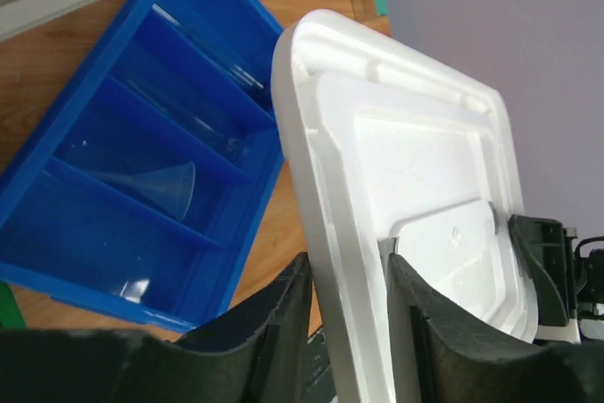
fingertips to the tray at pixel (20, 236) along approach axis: 101 mm.
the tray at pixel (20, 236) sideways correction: Left 273 mm.
